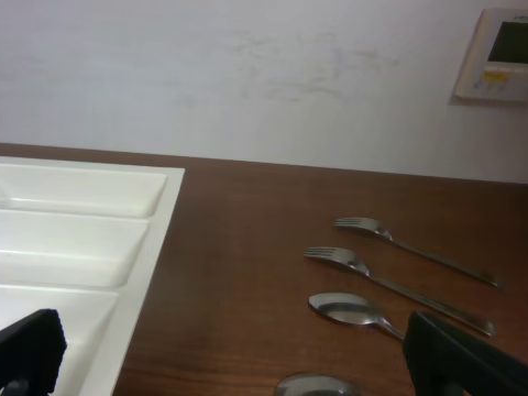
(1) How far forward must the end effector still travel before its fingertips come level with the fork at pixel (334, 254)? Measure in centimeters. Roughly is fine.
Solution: Looks like 26 cm.
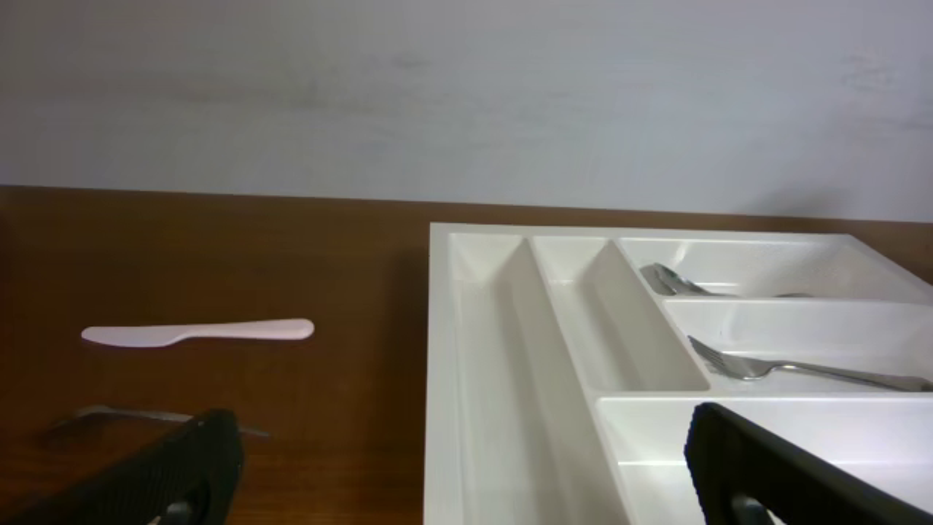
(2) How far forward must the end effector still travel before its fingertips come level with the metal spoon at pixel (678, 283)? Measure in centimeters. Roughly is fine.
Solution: Looks like 33 cm.
